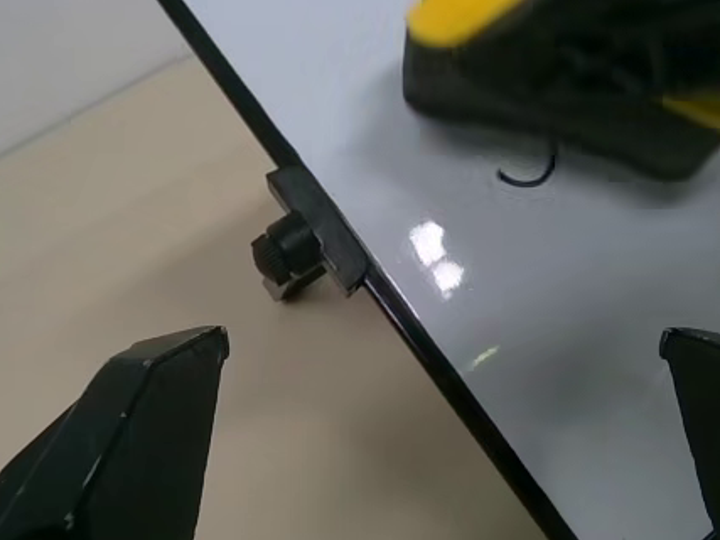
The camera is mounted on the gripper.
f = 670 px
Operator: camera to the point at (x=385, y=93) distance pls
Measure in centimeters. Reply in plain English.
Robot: The point at (x=385, y=93) appears at a camera distance of 16.2 centimeters.
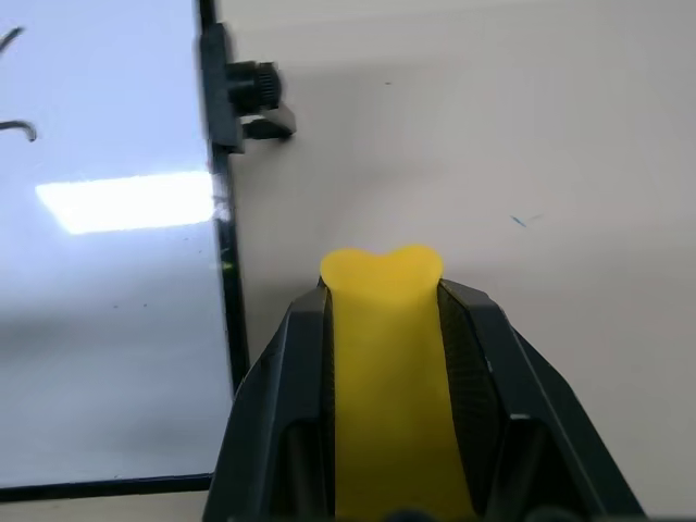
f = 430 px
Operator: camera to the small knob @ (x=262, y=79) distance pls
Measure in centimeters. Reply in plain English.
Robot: The small knob @ (x=262, y=79) appears at a camera distance of 11.6 centimeters.
